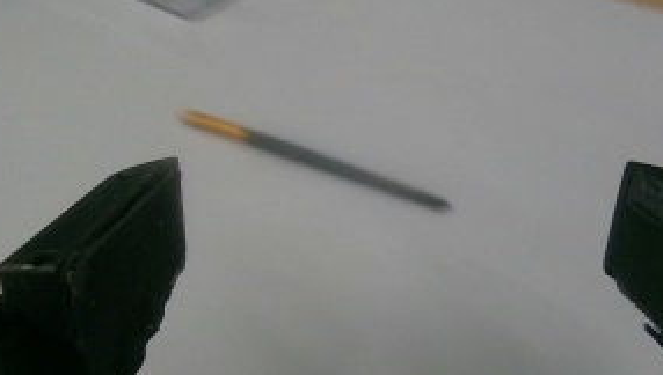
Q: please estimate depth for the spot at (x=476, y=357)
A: 0.183 meters.
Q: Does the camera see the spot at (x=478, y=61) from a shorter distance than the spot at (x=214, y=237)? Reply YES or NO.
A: NO.
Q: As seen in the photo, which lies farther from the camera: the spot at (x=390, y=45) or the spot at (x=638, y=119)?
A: The spot at (x=390, y=45).
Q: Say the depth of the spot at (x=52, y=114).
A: 0.284 meters.
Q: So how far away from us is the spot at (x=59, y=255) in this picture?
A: 0.063 meters.
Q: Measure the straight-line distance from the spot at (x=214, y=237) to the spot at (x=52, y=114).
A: 0.138 meters.
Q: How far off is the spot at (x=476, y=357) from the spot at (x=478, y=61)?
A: 0.190 meters.
